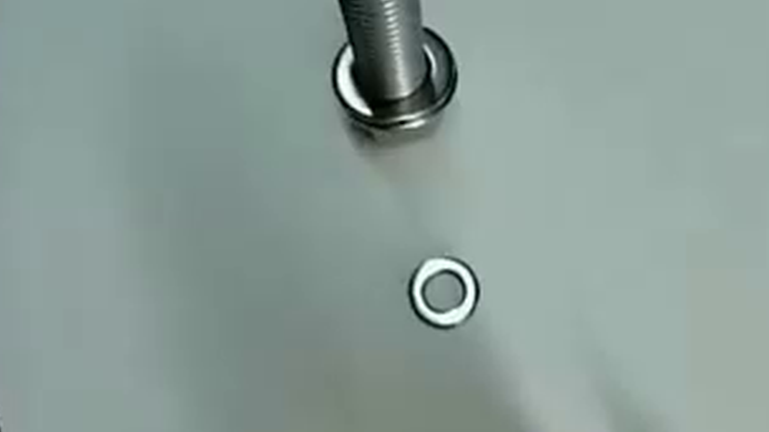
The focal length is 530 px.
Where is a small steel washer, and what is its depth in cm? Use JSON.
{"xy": [441, 317], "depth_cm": 14.3}
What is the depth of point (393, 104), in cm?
14.7
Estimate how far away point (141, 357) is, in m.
0.141
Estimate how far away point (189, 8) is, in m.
0.185
